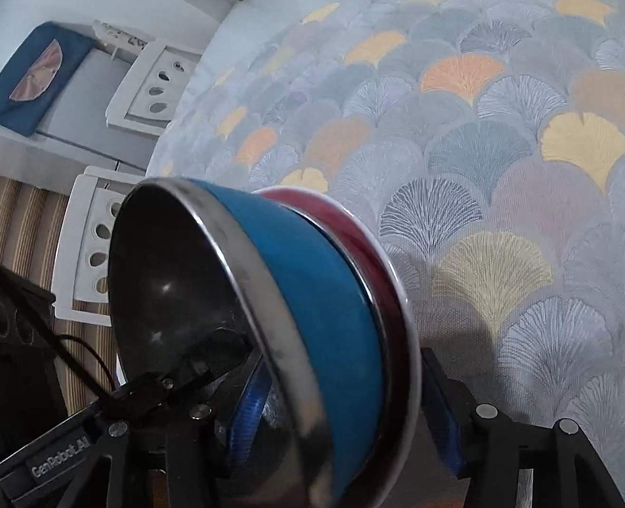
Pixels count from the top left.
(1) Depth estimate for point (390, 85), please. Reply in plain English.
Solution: From the lens, point (390, 85) is about 0.171 metres away.
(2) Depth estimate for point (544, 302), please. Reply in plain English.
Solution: From the lens, point (544, 302) is about 0.089 metres away.
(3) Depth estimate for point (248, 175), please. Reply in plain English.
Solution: From the lens, point (248, 175) is about 0.266 metres away.
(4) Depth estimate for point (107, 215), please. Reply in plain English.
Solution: From the lens, point (107, 215) is about 0.599 metres away.
